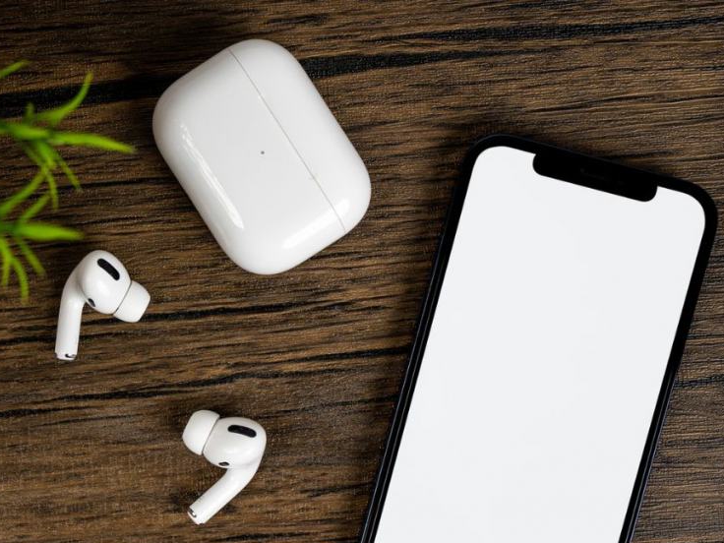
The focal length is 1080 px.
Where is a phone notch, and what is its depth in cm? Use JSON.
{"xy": [596, 174], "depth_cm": 32.3}
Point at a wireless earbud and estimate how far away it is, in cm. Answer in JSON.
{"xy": [225, 454], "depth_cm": 30.6}
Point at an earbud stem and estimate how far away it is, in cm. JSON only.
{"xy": [69, 322], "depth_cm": 30.8}
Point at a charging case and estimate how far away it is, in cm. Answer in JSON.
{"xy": [262, 156], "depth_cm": 29.5}
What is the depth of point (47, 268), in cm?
31.9
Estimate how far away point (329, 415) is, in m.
0.325
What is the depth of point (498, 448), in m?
0.327
